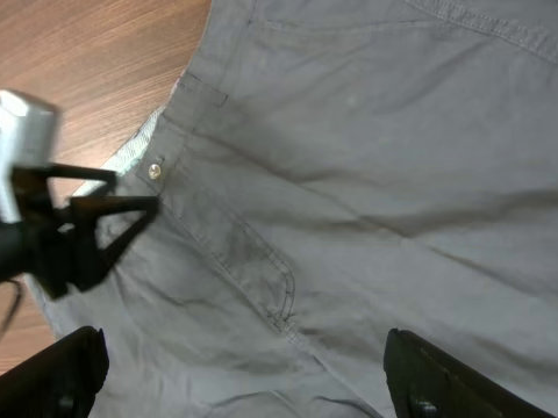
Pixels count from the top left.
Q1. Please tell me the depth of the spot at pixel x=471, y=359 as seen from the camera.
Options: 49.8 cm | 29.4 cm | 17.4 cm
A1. 29.4 cm

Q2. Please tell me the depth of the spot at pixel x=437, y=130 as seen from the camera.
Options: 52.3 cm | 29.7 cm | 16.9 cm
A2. 29.7 cm

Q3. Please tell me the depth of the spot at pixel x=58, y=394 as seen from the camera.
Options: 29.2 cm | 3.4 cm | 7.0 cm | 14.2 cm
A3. 7.0 cm

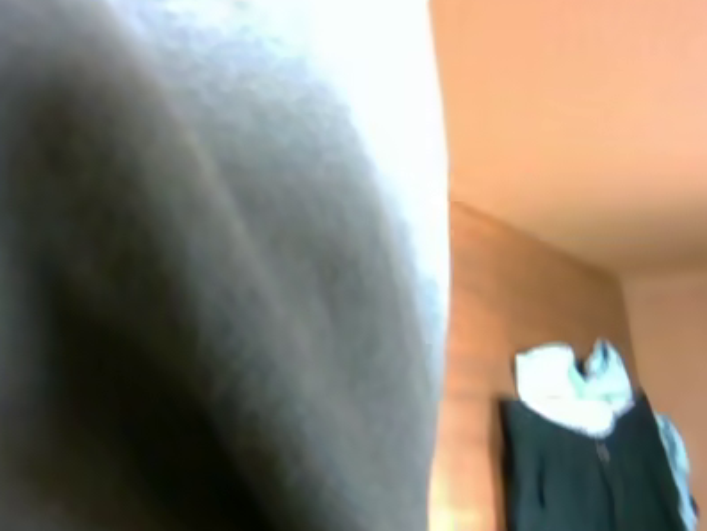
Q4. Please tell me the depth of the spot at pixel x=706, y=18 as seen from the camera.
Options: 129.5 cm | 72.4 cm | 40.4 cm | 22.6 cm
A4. 40.4 cm

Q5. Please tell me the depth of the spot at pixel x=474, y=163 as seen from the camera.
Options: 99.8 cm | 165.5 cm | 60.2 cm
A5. 60.2 cm

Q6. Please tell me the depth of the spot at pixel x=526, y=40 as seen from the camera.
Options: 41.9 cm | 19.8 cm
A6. 41.9 cm

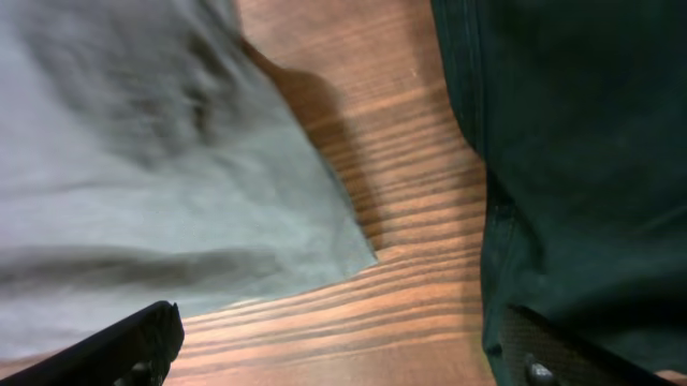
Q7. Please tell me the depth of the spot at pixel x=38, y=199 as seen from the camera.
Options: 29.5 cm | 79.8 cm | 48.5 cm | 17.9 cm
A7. 17.9 cm

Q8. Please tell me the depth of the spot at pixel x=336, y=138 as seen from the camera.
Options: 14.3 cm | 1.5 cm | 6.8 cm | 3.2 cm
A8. 14.3 cm

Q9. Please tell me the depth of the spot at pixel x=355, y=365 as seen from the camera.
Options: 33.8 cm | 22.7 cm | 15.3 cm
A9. 22.7 cm

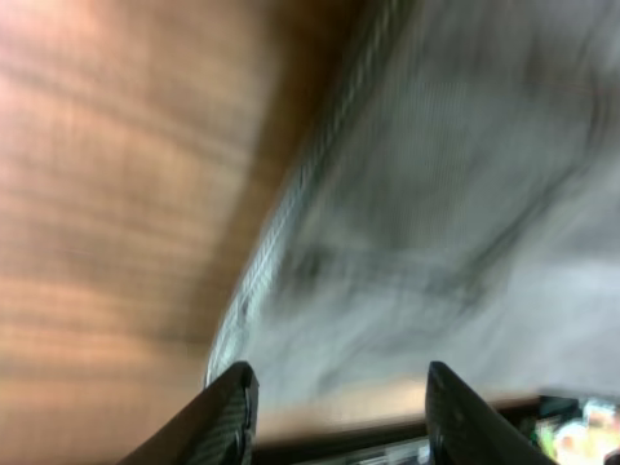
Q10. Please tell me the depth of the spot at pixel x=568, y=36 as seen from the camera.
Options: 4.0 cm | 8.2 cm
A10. 8.2 cm

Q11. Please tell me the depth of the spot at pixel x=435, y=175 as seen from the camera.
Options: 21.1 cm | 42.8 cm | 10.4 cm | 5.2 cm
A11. 10.4 cm

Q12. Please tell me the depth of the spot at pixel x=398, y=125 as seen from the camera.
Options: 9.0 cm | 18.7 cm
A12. 9.0 cm

